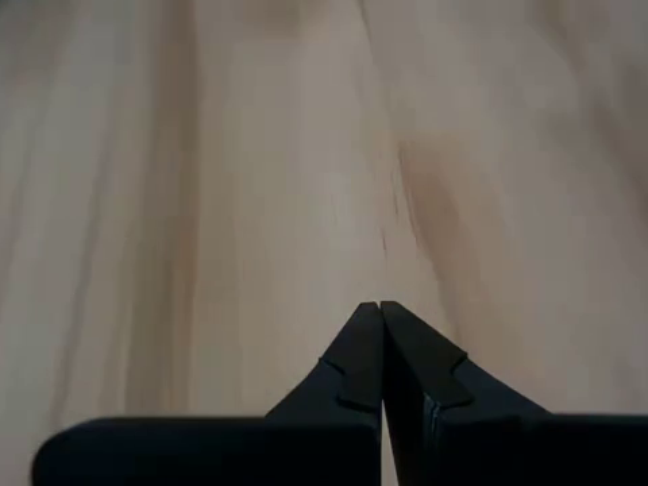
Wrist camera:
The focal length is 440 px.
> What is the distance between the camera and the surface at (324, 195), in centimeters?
23.0 centimeters
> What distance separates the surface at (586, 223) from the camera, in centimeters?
22.8 centimeters
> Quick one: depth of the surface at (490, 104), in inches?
10.7 inches
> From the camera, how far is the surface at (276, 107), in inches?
10.3 inches
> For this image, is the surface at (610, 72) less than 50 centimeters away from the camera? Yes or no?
yes
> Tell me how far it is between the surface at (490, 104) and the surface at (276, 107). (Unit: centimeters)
13.3 centimeters
